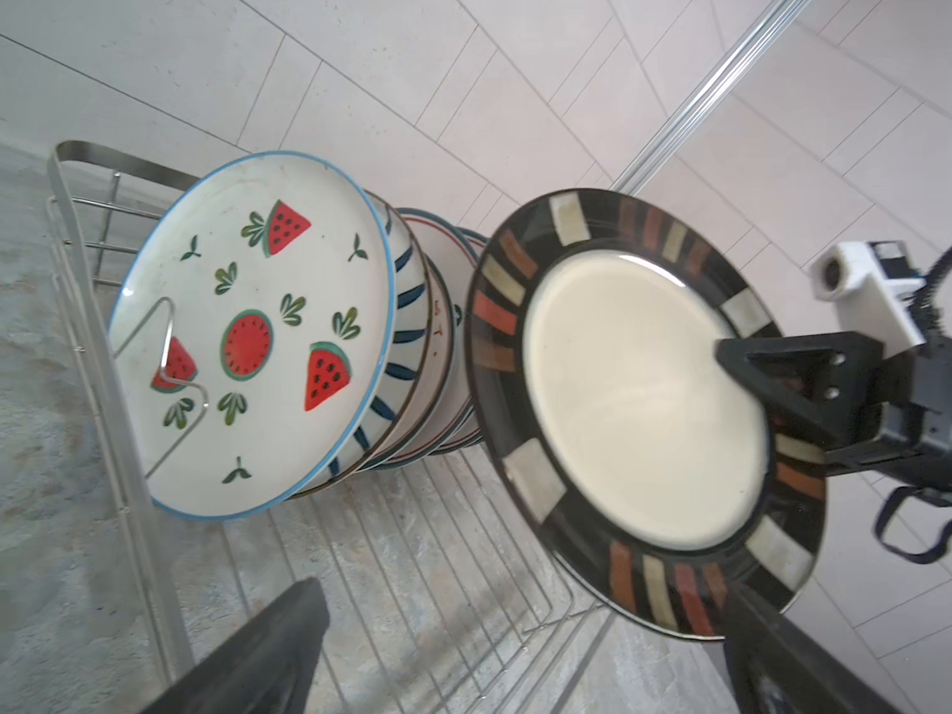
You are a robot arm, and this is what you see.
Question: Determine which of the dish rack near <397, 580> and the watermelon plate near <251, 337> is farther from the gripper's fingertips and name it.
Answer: The dish rack.

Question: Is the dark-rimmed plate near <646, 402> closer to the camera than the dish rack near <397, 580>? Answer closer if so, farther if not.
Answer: Closer.

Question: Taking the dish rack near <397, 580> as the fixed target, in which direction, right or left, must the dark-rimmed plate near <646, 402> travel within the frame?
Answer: Left.

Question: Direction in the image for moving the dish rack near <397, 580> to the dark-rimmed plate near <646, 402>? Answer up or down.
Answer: Up.

